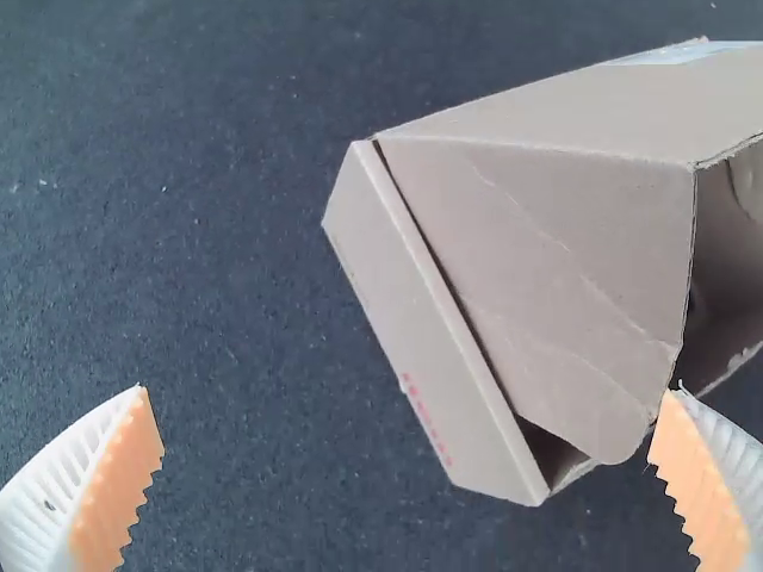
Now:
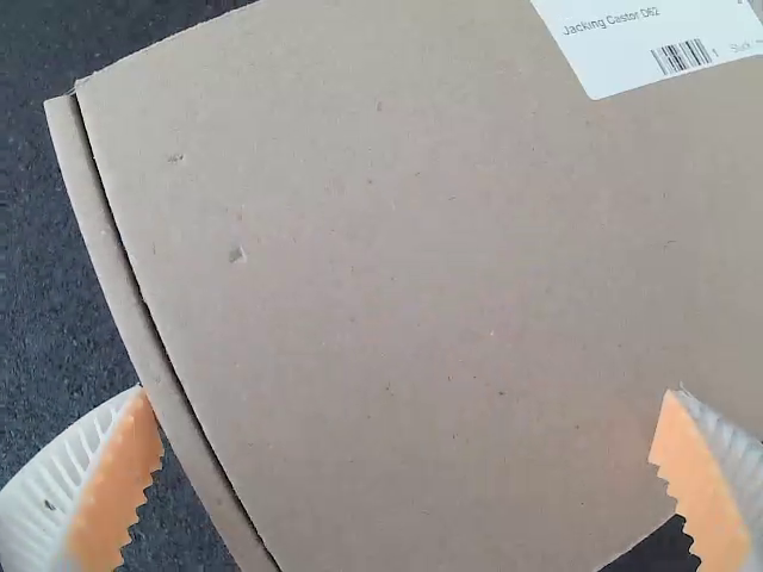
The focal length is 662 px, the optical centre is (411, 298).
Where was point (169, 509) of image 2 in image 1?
[338, 406]
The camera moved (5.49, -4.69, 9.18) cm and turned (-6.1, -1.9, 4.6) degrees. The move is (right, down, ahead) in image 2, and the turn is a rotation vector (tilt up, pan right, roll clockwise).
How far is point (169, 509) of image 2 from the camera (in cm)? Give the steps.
Same point in image 1: (338, 406)
Lens distortion: too large to triangulate
Depth ≈ 17.9 cm
